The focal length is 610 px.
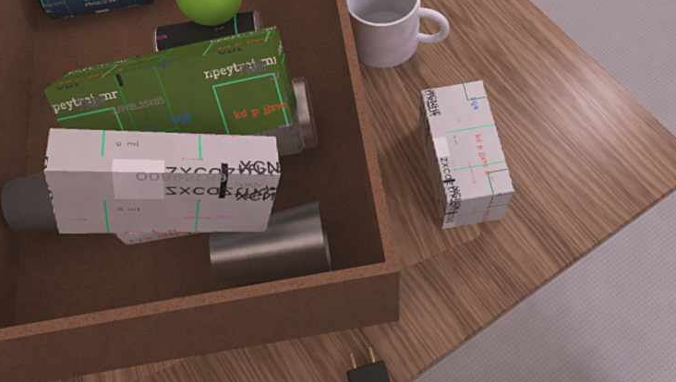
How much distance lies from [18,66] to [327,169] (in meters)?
0.39

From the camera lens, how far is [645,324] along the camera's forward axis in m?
1.33

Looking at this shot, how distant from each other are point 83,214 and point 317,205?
20.8cm

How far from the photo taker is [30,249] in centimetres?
67.4

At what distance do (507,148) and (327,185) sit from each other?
20.5 cm

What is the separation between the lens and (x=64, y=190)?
1.500 ft

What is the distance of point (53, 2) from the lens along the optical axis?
76.5 cm

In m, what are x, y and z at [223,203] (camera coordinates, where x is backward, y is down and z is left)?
(-0.502, 0.010, 0.094)

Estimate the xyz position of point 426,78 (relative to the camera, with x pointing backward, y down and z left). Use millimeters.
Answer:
(-724, -133, -105)

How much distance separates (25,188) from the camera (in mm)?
625

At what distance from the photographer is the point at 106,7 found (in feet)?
2.56

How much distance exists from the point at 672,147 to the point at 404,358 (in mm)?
375

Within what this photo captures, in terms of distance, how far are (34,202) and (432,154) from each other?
403 mm

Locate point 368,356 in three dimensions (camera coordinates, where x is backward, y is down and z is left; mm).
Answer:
(-597, 162, -29)

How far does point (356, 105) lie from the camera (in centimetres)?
51.7

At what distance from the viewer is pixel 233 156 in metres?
0.48

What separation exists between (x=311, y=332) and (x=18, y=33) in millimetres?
516

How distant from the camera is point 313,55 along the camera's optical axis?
2.454 ft
